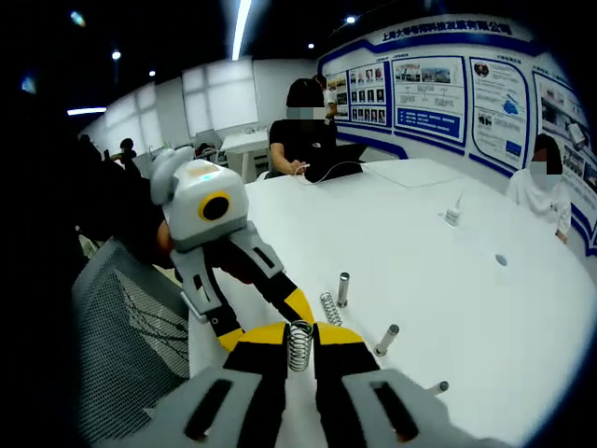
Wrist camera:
What's the depth to pixel column 413, row 264? Use a full sentence.
Answer:
The z-distance from the camera to pixel column 413, row 264 is 30.2 centimetres.
Length of the straight line joining pixel column 449, row 200 and pixel column 194, row 327? Use a full sentence.
Answer:
Pixel column 194, row 327 lies at a distance from pixel column 449, row 200 of about 72.3 centimetres.
Could you work out the distance between pixel column 423, row 98 and pixel column 262, row 136? Use a full sentence.
Answer:
Going straight from pixel column 423, row 98 to pixel column 262, row 136 covers 211.4 centimetres.
How far is pixel column 262, row 136 from where the picture was taken? Use a full sentence.
Answer:
From the viewpoint of this photo, pixel column 262, row 136 is 221.3 centimetres away.
Answer this for the image: pixel column 423, row 98 closer to the camera than pixel column 449, row 200? Return a boolean.
Answer:
false
checking depth order, pixel column 233, row 197 or pixel column 367, row 153 nearer the camera? Use a full sentence.
Answer:
From the camera's viewpoint, the closer of pixel column 233, row 197 and pixel column 367, row 153 is pixel column 233, row 197.
what depth is pixel column 194, row 327 at
Use a full sentence.
Answer:
The estimated depth of pixel column 194, row 327 from the camera is 23.0 centimetres.
